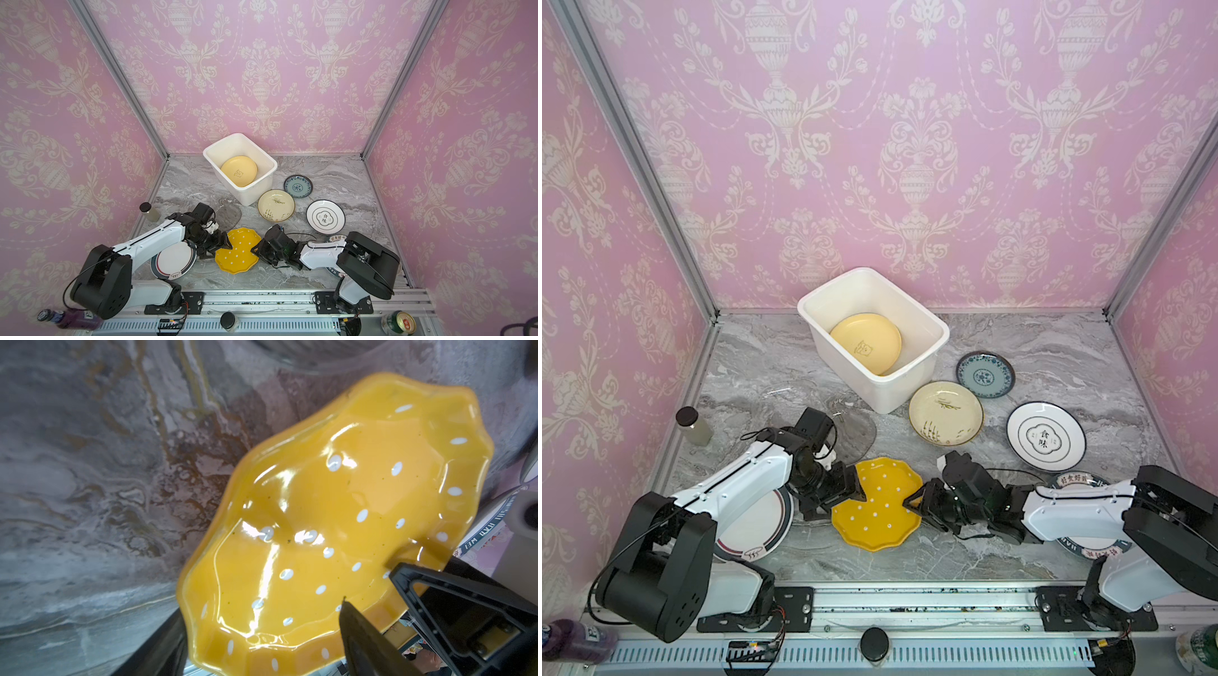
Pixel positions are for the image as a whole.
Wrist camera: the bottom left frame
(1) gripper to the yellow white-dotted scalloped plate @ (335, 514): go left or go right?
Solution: I'm going with right.
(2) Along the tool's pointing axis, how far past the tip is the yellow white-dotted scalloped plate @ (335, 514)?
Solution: About 3.9 centimeters along the axis.
